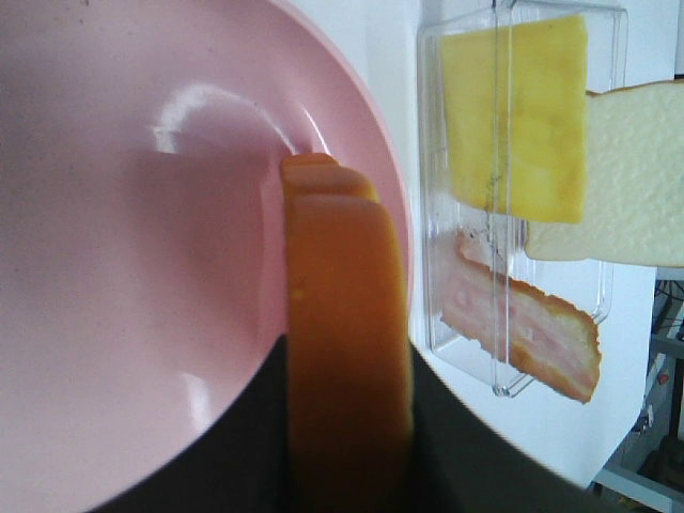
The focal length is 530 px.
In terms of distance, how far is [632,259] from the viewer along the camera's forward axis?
1.021ft

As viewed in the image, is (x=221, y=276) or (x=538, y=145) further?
(x=538, y=145)

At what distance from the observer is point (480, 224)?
9.96 inches

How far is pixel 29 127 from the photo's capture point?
14.5 cm

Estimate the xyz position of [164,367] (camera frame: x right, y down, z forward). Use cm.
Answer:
(-6.1, 4.6, 18.4)

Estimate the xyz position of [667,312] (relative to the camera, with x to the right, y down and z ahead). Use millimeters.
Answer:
(1831, 444, 2980)

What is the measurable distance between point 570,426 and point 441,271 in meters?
0.29

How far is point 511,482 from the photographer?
0.07m

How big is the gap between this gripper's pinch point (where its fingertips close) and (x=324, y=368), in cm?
4.6

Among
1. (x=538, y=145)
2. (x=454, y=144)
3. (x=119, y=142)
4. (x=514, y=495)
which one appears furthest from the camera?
(x=454, y=144)

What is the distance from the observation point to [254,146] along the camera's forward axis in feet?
0.63

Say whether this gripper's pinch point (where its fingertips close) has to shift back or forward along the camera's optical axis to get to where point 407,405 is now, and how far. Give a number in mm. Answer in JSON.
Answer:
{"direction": "back", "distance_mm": 42}

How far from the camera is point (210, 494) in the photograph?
6.2cm

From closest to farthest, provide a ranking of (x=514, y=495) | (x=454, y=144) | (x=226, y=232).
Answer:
(x=514, y=495) < (x=226, y=232) < (x=454, y=144)

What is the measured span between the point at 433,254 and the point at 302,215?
205 mm

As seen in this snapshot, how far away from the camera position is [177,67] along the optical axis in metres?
0.17

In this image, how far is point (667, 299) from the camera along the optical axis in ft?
9.64

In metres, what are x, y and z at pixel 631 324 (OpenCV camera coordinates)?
(0.303, 0.095, 0.555)

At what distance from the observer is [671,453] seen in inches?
123.17

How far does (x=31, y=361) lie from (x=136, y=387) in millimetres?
35

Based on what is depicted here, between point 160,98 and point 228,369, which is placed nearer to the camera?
point 160,98

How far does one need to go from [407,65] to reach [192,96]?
120 millimetres

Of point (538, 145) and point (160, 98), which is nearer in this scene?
point (160, 98)

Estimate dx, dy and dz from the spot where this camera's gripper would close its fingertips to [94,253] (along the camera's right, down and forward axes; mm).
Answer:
(-75, -25, 42)

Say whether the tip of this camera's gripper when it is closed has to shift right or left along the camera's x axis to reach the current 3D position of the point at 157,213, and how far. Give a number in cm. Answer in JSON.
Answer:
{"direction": "left", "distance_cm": 6.0}

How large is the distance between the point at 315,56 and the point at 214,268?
3.25 inches

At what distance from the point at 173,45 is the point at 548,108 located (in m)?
0.14
